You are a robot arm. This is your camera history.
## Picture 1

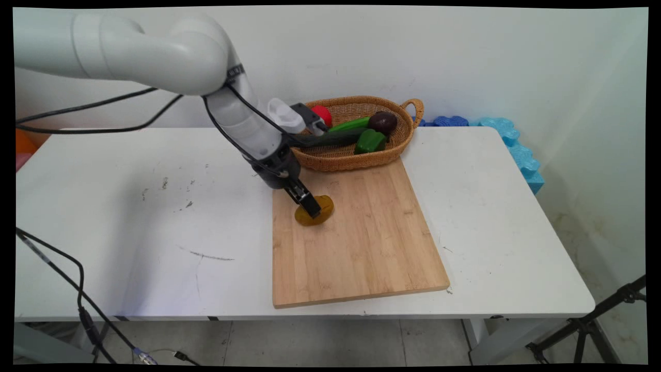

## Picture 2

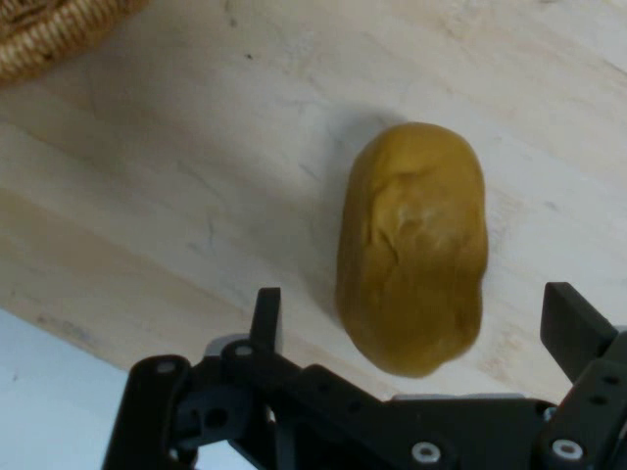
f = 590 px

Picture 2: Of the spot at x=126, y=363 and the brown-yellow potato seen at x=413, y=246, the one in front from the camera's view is the brown-yellow potato seen at x=413, y=246.
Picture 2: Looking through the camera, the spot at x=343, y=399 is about 11.0 cm away.
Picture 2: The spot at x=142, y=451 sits 9.9 cm from the camera.
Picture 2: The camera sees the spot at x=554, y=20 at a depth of 25.0 cm.
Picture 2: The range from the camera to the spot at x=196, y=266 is 23.7 cm.
